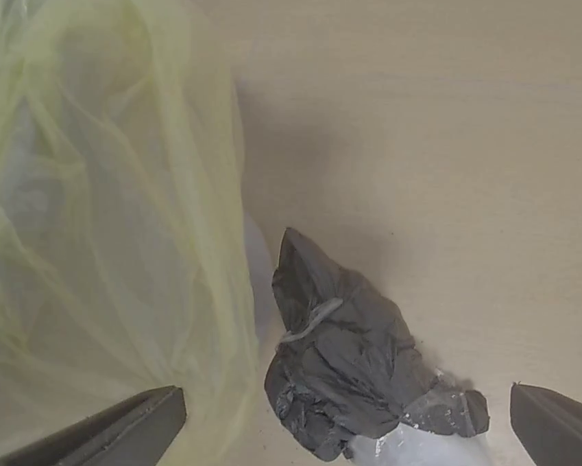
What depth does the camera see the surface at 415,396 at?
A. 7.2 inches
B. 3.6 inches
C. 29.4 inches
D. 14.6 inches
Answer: A
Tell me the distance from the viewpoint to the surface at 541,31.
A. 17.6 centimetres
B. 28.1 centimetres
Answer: B
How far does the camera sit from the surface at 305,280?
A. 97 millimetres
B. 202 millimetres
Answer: B
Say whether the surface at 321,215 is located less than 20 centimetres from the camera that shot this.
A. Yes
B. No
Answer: B
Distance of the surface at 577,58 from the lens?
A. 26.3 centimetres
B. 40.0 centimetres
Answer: A
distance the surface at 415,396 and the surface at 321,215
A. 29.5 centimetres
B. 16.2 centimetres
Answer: B
